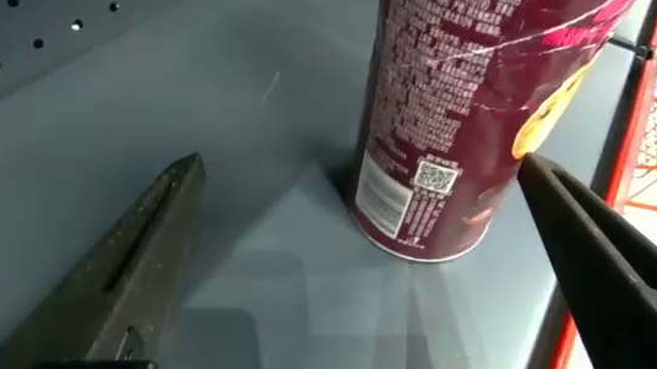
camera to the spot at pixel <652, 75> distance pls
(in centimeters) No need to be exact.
27 centimeters.
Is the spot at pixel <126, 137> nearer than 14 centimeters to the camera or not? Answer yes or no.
No.
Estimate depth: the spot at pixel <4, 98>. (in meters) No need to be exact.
0.21 meters.
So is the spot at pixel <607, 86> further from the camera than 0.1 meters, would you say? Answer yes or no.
Yes.
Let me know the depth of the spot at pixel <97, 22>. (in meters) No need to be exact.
0.24 meters.
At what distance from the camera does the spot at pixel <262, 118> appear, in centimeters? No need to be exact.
21 centimeters.
